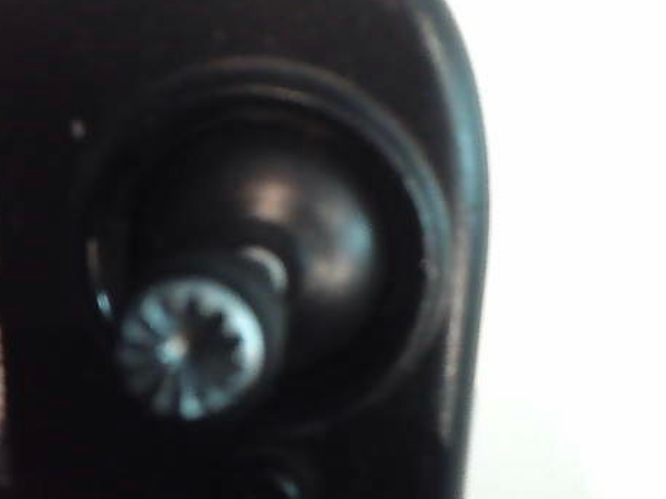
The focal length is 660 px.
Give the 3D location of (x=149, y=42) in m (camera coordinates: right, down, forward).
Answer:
(-0.016, -0.019, 0.060)

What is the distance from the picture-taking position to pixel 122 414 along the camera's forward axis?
66 millimetres

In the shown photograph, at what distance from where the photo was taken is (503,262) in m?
0.099

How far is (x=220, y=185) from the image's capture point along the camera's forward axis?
61 millimetres

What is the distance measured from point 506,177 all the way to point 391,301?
4.1cm

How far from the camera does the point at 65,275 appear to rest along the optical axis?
2.57 inches

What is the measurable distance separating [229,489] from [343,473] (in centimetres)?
1.2

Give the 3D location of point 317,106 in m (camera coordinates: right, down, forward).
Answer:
(-0.001, -0.013, 0.058)

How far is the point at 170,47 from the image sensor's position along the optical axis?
0.059m

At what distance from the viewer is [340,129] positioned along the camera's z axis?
0.059 m

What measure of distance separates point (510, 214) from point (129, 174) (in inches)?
2.23

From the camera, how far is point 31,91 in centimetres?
6.3

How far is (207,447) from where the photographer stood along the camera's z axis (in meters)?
0.067

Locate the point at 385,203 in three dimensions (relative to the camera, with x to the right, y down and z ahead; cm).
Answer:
(0.5, -0.4, 6.0)

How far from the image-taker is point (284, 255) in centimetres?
6.1
